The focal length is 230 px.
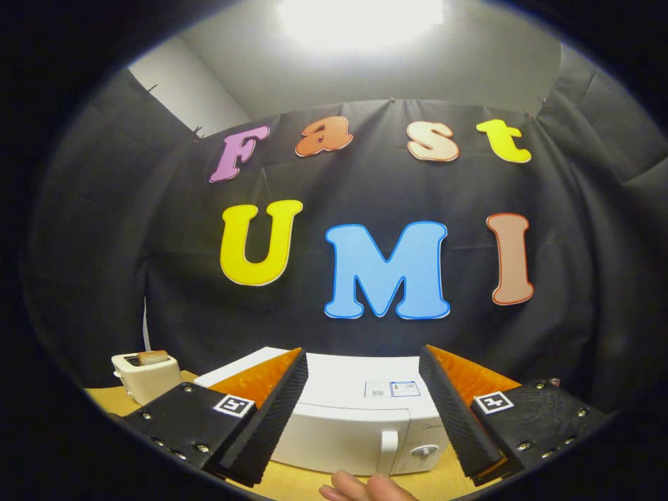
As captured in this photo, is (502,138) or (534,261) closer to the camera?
(534,261)

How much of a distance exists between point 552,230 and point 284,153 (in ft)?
3.13

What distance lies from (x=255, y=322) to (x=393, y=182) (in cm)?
61.9

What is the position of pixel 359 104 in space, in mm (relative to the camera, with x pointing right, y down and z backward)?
(80, -712, -775)

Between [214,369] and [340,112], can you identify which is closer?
[214,369]

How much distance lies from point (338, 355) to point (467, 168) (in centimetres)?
72.7

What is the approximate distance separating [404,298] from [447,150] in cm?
55.4

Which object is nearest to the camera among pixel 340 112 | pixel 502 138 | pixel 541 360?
pixel 541 360

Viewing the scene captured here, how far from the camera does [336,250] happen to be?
602mm

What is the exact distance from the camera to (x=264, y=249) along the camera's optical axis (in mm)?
663

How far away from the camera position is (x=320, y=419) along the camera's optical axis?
8.28 inches

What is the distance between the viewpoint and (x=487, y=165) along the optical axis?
55.7 centimetres

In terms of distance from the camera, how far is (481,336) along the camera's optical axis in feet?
1.50

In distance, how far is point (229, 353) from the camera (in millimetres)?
617

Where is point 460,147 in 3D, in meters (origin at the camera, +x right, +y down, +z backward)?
(0.407, -0.404, -0.602)

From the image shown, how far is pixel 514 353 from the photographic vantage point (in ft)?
1.36

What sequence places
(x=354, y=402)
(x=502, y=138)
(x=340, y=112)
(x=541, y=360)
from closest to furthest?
(x=354, y=402) < (x=541, y=360) < (x=502, y=138) < (x=340, y=112)

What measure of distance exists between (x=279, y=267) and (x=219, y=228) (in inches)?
11.87

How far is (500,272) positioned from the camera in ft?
1.54

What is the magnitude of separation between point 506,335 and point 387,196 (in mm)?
555

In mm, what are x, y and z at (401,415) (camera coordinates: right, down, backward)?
(74, 234, -201)

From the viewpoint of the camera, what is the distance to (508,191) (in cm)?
51.5

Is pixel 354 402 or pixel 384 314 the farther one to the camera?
pixel 384 314
